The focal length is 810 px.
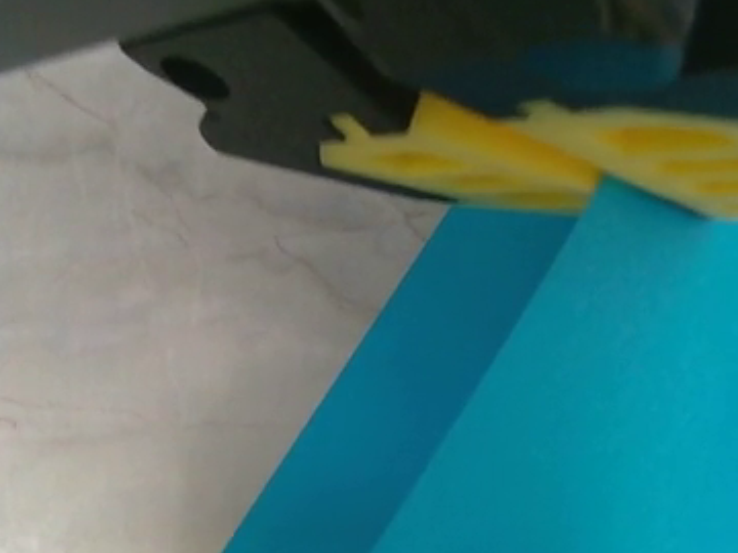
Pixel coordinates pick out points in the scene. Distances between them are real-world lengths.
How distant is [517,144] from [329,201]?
0.207 ft

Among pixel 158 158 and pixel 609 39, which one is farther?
pixel 158 158

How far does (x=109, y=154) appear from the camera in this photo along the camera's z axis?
0.130m

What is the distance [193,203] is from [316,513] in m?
0.052

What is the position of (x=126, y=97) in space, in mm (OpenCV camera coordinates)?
(-38, -28, 131)

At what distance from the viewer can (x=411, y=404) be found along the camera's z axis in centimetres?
12.7

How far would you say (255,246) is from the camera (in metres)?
0.130

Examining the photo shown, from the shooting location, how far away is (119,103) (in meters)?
0.131

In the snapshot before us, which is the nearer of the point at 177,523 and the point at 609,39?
the point at 609,39

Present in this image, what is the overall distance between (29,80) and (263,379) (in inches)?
2.29

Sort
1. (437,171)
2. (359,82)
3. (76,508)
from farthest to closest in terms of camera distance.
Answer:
(76,508)
(437,171)
(359,82)

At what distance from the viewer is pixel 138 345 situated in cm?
12.5

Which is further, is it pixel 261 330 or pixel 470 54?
pixel 261 330

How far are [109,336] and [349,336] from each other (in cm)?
3.7

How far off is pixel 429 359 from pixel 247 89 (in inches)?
2.72

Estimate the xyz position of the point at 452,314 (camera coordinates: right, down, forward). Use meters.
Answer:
(0.014, 0.006, 0.130)

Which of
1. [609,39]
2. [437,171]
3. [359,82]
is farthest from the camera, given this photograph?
[437,171]

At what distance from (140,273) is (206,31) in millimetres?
72

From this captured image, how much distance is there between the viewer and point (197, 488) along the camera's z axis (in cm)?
12.2

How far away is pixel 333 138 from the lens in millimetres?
74

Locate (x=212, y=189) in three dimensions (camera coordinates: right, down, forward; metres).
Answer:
(-0.024, -0.013, 0.131)

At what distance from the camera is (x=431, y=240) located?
0.132 m

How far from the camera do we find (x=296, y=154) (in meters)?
0.081
